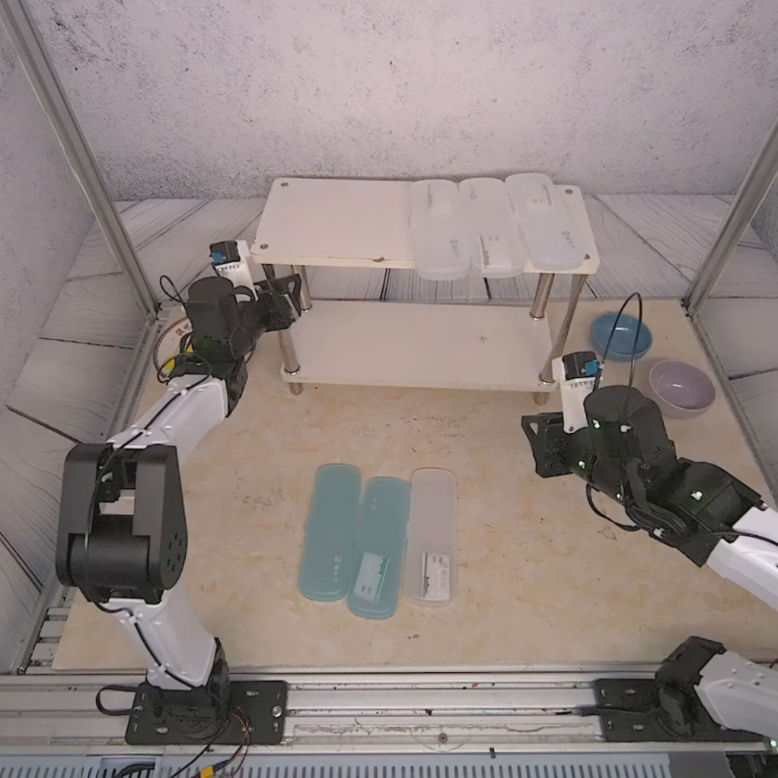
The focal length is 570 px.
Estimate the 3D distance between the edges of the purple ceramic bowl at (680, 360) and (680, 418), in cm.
11.7
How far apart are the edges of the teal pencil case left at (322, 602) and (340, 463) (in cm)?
22.1
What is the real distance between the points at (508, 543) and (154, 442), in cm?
59.1
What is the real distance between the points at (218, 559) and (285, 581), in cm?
11.2
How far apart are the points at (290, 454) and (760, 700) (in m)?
0.715
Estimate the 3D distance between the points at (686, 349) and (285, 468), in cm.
81.9
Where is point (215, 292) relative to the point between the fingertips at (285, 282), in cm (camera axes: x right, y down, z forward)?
-4.9, 3.5, -20.1
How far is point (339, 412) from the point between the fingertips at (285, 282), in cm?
27.8
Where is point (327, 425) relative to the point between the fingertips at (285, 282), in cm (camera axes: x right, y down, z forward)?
5.4, 24.8, 12.7
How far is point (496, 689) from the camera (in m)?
0.773
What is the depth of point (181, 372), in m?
0.696
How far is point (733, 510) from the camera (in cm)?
51.0
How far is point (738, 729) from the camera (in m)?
0.604
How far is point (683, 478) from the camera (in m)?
0.547
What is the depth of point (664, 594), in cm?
84.6
